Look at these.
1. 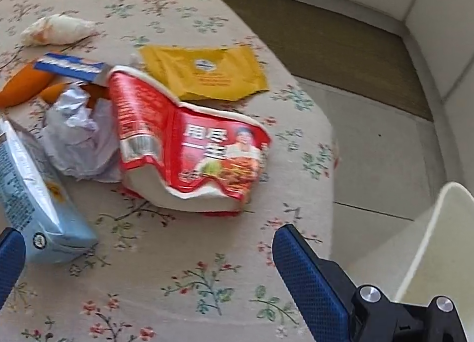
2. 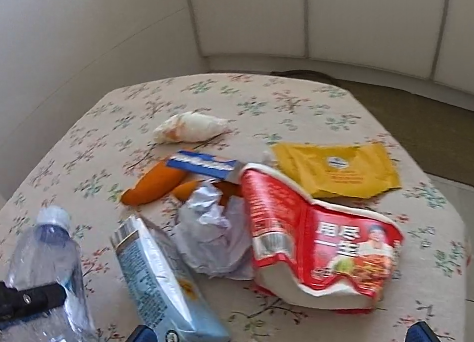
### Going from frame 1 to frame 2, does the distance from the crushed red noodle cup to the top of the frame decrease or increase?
Increase

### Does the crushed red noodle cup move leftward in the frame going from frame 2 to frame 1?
Yes

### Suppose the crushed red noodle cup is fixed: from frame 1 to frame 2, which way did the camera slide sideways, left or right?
Left

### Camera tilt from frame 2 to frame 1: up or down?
Down

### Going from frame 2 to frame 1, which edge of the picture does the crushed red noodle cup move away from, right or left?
Right

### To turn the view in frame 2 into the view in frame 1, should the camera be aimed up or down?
Down

